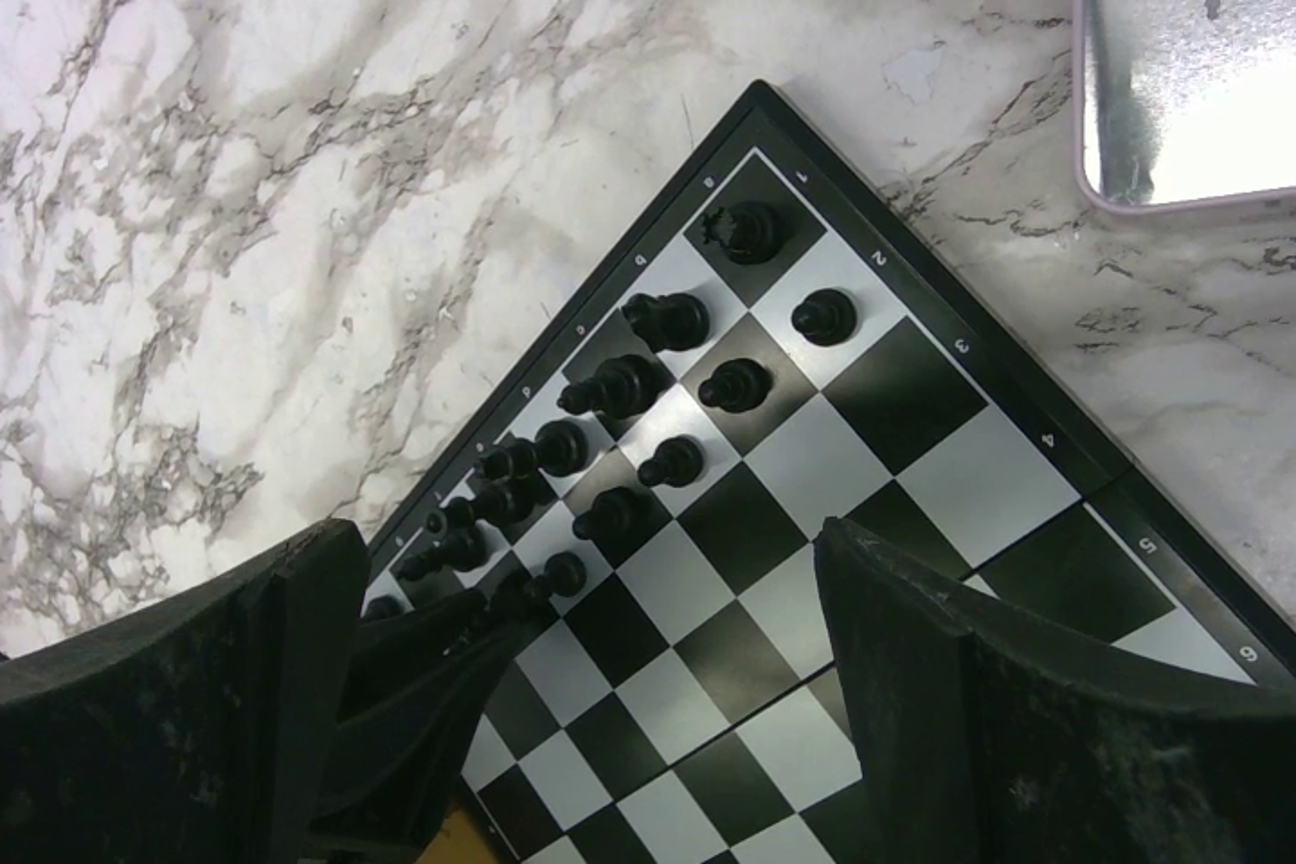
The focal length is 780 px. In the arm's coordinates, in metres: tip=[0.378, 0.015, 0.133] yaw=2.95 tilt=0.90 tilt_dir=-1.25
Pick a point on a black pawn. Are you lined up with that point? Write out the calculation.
Black pawn: pixel (675, 463)
Spot straight below the gripper: (776, 464)
Gap right in the picture ≈ -0.029 m
Gap up in the picture ≈ -0.002 m
Picture right, in the arm's axes = (cos(yaw), sin(yaw)) = (cos(2.95), sin(2.95)) = (-0.982, 0.190)
Picture up, in the arm's axes = (-sin(yaw), cos(yaw)) = (-0.190, -0.982)
Move = gap right * picture right + gap up * picture up = -0.029 * (-0.982, 0.190) + (-0.002) * (-0.190, -0.982) = (0.029, -0.004) m
Goal = tip + move = (0.378, 0.015) + (0.029, -0.004) = (0.407, 0.011) m
Length of the move = sqrt(0.029^2 + (-0.004)^2) = 0.029 m
Lined up (within 0.02 m)? 0.029 >= 0.02, so no
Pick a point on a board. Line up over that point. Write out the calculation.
Board: pixel (665, 751)
Spot straight below the gripper: (776, 464)
Gap right in the picture ≈ -0.040 m
Gap up in the picture ≈ -0.104 m
Picture right, in the arm's axes = (cos(yaw), sin(yaw)) = (cos(2.95), sin(2.95)) = (-0.982, 0.190)
Picture up, in the arm's axes = (-sin(yaw), cos(yaw)) = (-0.190, -0.982)
Move = gap right * picture right + gap up * picture up = -0.040 * (-0.982, 0.190) + (-0.104) * (-0.190, -0.982) = (0.059, 0.095) m
Goal = tip + move = (0.378, 0.015) + (0.059, 0.095) = (0.437, 0.110) m
Length of the move = sqrt(0.059^2 + 0.095^2) = 0.112 m
Lined up to begin with (within 0.02 m)? 0.112 >= 0.02, so no
